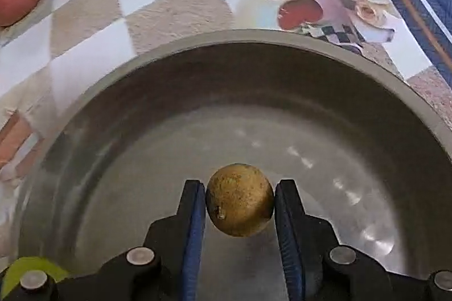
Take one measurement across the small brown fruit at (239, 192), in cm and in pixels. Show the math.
Real size: about 2.6 cm
Edges: (239, 164), (239, 236)
Apparent size = 236 - 164 = 72 px
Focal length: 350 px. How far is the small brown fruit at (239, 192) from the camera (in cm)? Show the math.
Depth = focal length * real size / apparent size = 350 * 2.6 / 72 = 12.6 cm
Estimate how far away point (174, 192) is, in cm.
17.9
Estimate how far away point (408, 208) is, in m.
0.142
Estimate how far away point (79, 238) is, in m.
0.178
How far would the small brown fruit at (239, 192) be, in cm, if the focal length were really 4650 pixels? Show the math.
Depth = focal length * real size / apparent size = 4650 * 2.6 / 72 = 167.9 cm
